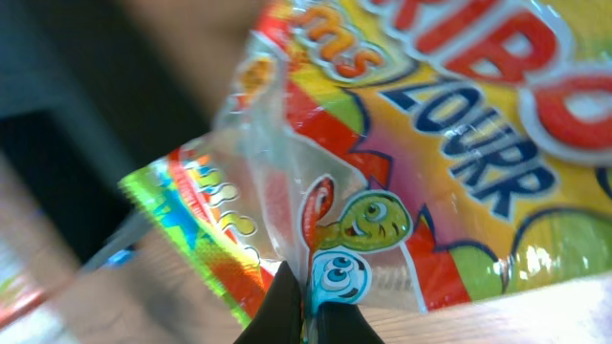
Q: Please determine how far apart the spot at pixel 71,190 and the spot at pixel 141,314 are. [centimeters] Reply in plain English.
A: The distance separating the spot at pixel 71,190 and the spot at pixel 141,314 is roughly 28.1 centimeters.
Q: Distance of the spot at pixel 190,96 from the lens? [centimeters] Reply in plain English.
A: The spot at pixel 190,96 is at a depth of 23.5 centimeters.
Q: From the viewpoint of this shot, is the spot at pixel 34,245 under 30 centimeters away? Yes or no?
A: No
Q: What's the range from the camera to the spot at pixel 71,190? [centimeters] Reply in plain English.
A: The spot at pixel 71,190 lies at roughly 29.4 centimeters from the camera.
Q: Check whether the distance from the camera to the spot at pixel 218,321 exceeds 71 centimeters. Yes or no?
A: No
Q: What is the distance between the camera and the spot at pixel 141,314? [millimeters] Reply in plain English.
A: From the viewpoint of this photo, the spot at pixel 141,314 is 481 millimeters away.
